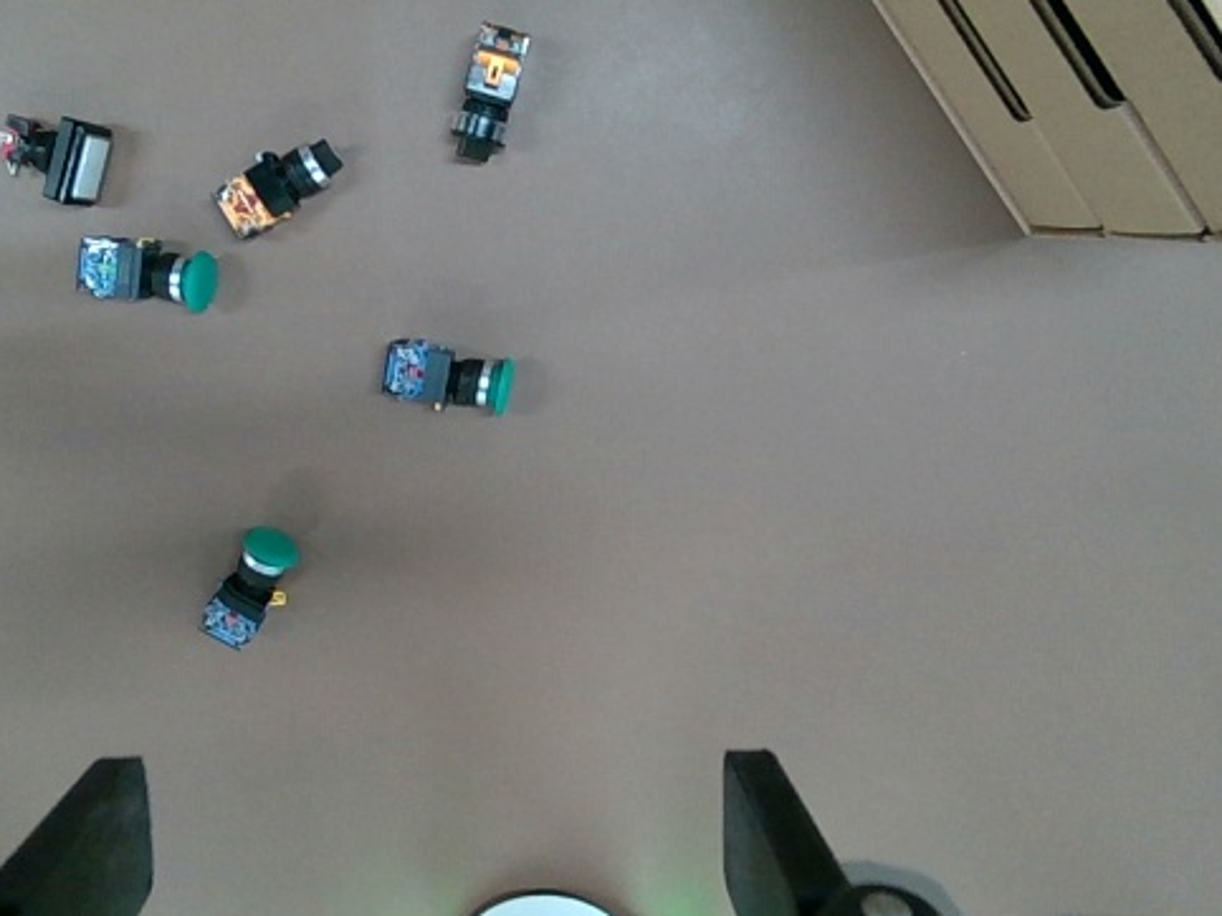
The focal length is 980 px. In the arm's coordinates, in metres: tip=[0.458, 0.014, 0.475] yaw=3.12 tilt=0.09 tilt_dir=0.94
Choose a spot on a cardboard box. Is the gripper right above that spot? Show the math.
Cardboard box: at (1129, 99)
Spot straight below the gripper: (517, 364)
Offset right in the picture ≈ 0.275 m
Offset up in the picture ≈ 0.142 m
Picture right, in the arm's axes = (cos(yaw), sin(yaw)) = (cos(3.12), sin(3.12)) = (-1.000, 0.022)
Picture up, in the arm's axes = (-sin(yaw), cos(yaw)) = (-0.022, -1.000)
Move = offset right * picture right + offset up * picture up = 0.275 * (-1.000, 0.022) + 0.142 * (-0.022, -1.000) = (-0.278, -0.136) m
Target = tip + move = (0.458, 0.014) + (-0.278, -0.136) = (0.180, -0.122) m
Distance to move = sqrt((-0.278)^2 + (-0.136)^2) = 0.309 m
Lined up (within 0.02 m)? 0.309 >= 0.02, so no
